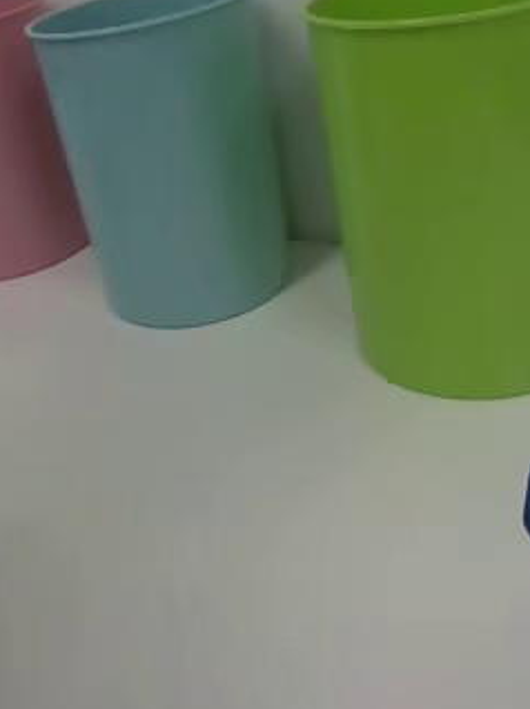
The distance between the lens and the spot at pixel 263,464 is 493 mm.
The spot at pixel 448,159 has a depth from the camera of 417 mm.
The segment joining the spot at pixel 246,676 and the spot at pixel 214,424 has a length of 172 mm.
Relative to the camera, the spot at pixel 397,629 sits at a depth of 395 mm.
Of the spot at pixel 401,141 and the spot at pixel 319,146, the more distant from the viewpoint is the spot at pixel 319,146.
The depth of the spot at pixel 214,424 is 530 mm.
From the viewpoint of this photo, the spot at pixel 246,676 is 388 mm away.
